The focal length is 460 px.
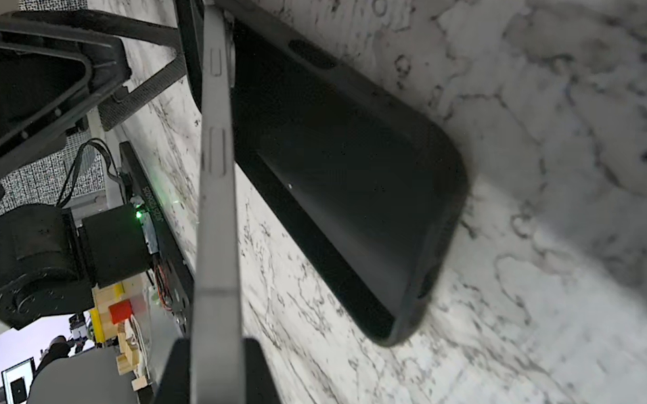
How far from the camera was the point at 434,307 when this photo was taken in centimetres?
14.2

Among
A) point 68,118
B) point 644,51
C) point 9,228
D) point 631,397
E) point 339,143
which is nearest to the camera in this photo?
point 644,51

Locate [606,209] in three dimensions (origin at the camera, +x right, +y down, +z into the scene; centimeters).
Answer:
(4.8, 0.0, 9.6)

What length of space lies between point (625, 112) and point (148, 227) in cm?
39.1

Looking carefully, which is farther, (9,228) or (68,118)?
(9,228)

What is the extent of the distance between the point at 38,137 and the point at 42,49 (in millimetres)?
32

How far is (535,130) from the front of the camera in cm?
10.0

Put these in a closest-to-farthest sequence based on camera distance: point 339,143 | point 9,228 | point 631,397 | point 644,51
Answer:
point 644,51, point 631,397, point 339,143, point 9,228

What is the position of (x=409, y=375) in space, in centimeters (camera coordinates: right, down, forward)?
(2.4, 4.8, 16.2)

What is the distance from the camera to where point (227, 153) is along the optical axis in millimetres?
98

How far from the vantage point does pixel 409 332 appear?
0.147 meters

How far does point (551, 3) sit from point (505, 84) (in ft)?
0.057

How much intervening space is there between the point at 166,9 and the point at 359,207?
0.188 m

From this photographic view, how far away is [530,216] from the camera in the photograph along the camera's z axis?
108 millimetres

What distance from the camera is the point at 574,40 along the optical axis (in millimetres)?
88

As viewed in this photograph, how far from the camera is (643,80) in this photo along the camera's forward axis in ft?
0.272

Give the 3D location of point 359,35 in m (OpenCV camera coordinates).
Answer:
(0.010, -0.044, 0.128)

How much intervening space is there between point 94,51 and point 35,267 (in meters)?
0.259

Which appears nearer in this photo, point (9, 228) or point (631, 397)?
point (631, 397)

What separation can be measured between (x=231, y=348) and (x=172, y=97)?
25.0cm

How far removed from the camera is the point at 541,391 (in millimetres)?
123

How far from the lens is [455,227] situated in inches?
4.84

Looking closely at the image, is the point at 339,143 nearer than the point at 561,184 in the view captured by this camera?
No
